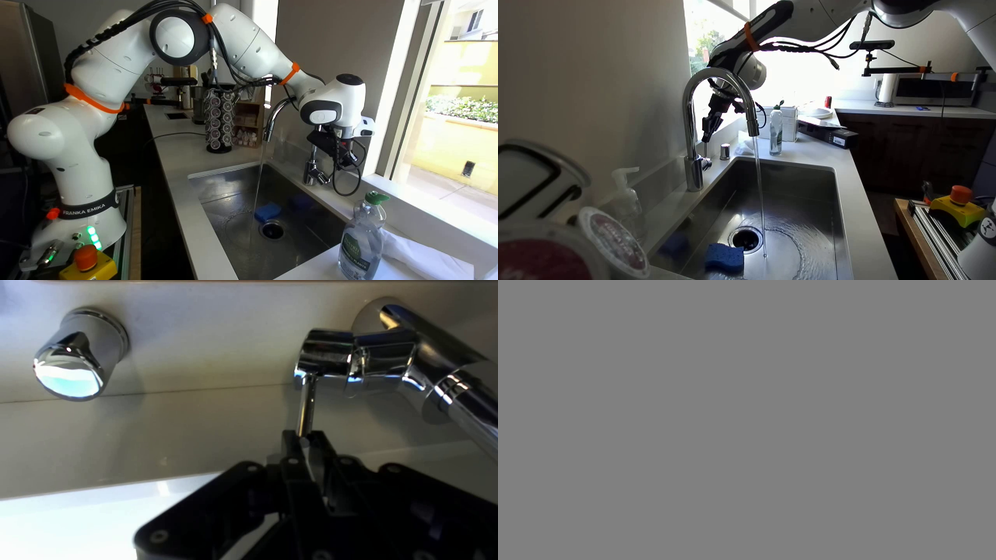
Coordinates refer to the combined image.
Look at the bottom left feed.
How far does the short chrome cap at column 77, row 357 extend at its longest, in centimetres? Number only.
7
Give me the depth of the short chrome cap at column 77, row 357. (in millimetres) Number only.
174
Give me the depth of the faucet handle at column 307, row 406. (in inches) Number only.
7
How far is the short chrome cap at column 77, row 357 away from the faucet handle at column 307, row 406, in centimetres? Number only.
14
